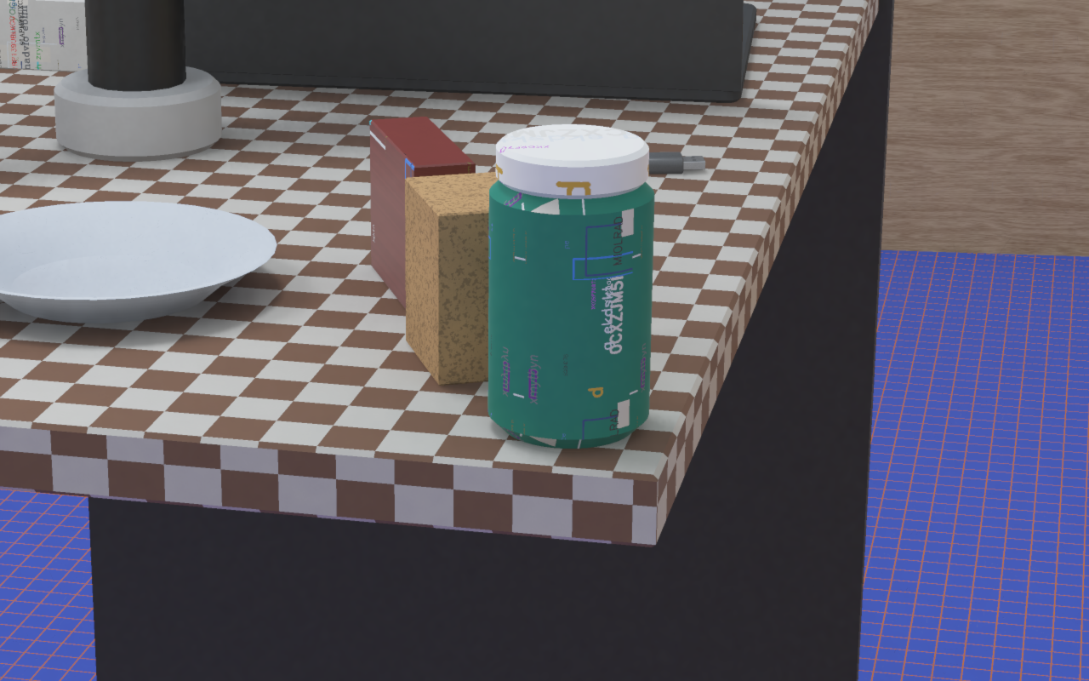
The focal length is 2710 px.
- straight-line distance the laptop at pixel (480,46) to the plate at pixel (122,259) (meters): 0.4
- the laptop at pixel (480,46) vs the plate at pixel (122,259) closest: plate
- estimated depth of the spot at pixel (374,154) (meters): 1.3
- depth of the jar at pixel (570,285) (meters): 1.0
- line length the jar at pixel (570,285) to the spot at pixel (662,417) (meters): 0.1
- camera range to the spot at pixel (788,271) (meters): 2.1
